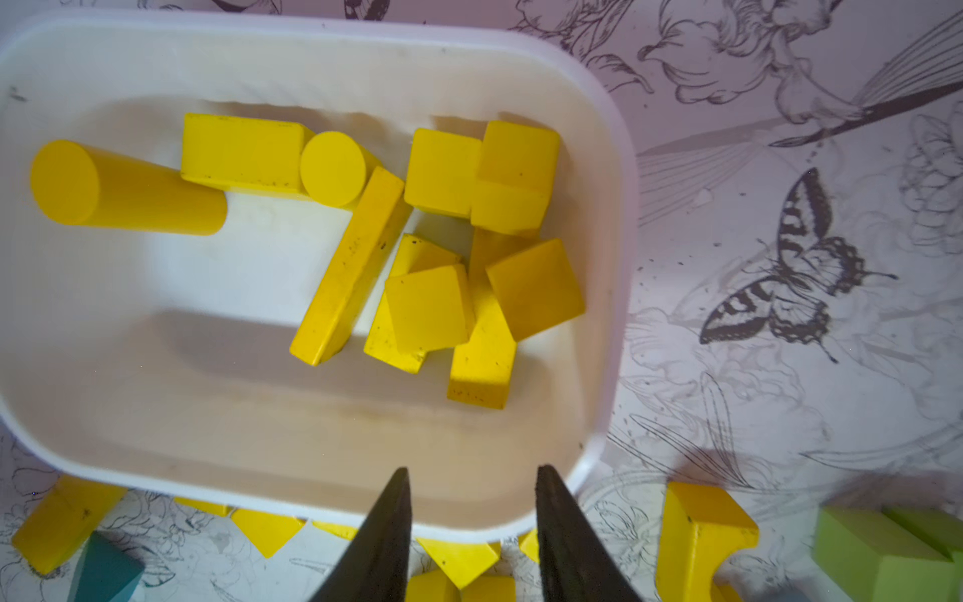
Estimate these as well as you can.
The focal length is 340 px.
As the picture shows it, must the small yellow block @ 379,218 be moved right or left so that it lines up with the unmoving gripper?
right
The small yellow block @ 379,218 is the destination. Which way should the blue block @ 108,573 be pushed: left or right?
right
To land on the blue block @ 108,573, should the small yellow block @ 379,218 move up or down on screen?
down
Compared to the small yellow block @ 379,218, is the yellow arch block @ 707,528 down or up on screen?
down
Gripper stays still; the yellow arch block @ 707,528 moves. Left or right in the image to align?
left
